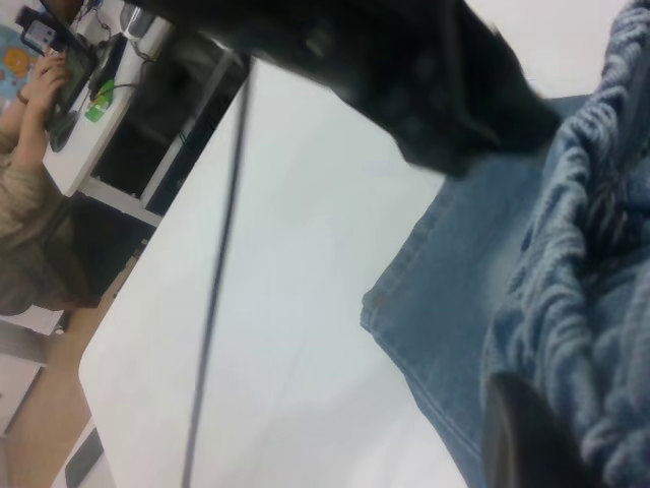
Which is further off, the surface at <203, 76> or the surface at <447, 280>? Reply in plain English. The more distant is the surface at <203, 76>.
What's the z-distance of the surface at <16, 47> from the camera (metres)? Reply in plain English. That's 2.09 m.
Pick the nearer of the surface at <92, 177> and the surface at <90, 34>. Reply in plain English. It's the surface at <92, 177>.
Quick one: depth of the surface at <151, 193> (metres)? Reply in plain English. Depth: 1.54 m.
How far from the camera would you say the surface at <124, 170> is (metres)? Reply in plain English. Around 1.53 m.
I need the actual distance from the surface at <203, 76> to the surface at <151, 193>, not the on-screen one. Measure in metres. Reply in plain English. Close to 0.31 m.
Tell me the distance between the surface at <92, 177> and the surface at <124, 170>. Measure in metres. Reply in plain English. My estimate is 0.07 m.
